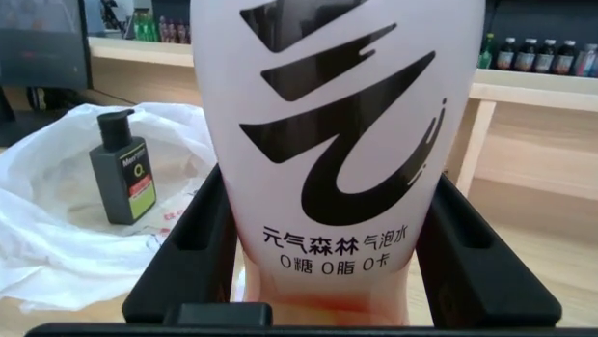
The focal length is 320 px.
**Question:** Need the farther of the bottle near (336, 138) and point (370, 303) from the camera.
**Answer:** point (370, 303)

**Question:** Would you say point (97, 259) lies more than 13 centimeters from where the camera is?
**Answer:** yes

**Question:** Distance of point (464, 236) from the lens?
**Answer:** 8.5 centimeters

